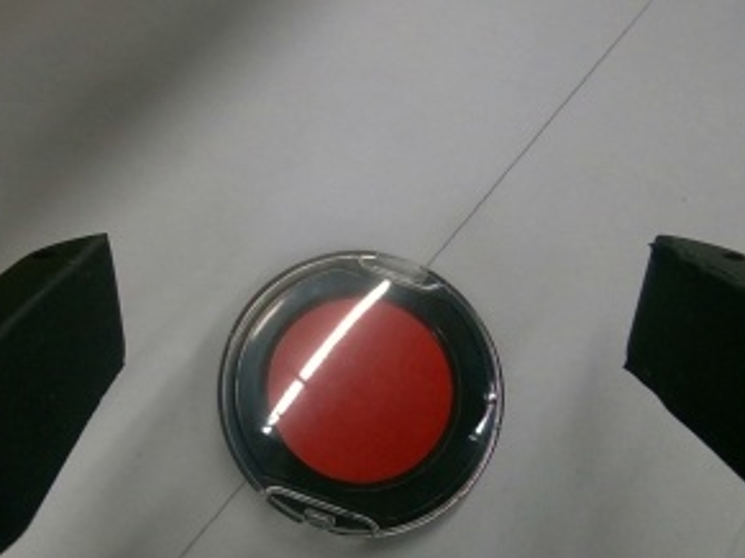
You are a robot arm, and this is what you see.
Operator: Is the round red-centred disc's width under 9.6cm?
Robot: yes
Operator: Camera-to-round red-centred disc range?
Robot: 12.2cm
